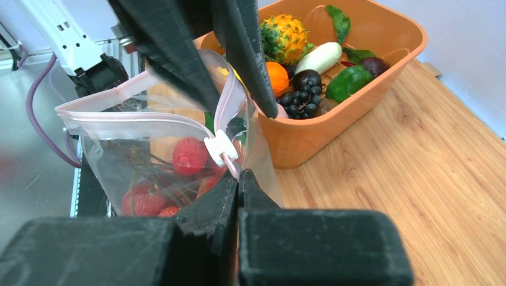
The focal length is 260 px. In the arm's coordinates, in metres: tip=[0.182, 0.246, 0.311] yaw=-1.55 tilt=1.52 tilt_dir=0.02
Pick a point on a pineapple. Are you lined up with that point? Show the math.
Pineapple: at (283, 31)
Spot straight below the gripper: (240, 172)
Error right in the picture ≈ 0.069 m
Error up in the picture ≈ 0.366 m
Picture right, in the arm's axes = (cos(yaw), sin(yaw)) = (cos(-1.55), sin(-1.55)) = (0.021, -1.000)
Picture up, in the arm's axes = (-sin(yaw), cos(yaw)) = (1.000, 0.021)
Move = error right × picture right + error up × picture up = 0.069 × (0.021, -1.000) + 0.366 × (1.000, 0.021) = (0.367, -0.061) m
Goal = tip + move = (0.182, 0.246) + (0.367, -0.061) = (0.549, 0.185) m
Length of the move = √(0.367² + (-0.061)²) = 0.372 m
Lined up (within 0.02 m)? 0.372 ≥ 0.02, so no
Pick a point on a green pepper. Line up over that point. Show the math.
Green pepper: at (354, 77)
Spot straight below the gripper: (240, 172)
Error right in the picture ≈ 0.208 m
Error up in the picture ≈ 0.315 m
Picture right, in the arm's axes = (cos(yaw), sin(yaw)) = (cos(-1.55), sin(-1.55)) = (0.021, -1.000)
Picture up, in the arm's axes = (-sin(yaw), cos(yaw)) = (1.000, 0.021)
Move = error right × picture right + error up × picture up = 0.208 × (0.021, -1.000) + 0.315 × (1.000, 0.021) = (0.319, -0.201) m
Goal = tip + move = (0.182, 0.246) + (0.319, -0.201) = (0.501, 0.045) m
Length of the move = √(0.319² + (-0.201)²) = 0.377 m
Lined up before the move (within 0.02 m)? 0.377 ≥ 0.02, so no
